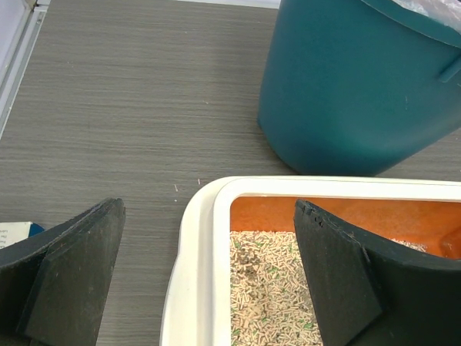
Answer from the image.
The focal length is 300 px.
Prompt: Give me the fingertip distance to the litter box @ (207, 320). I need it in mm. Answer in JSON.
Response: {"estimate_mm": 92}

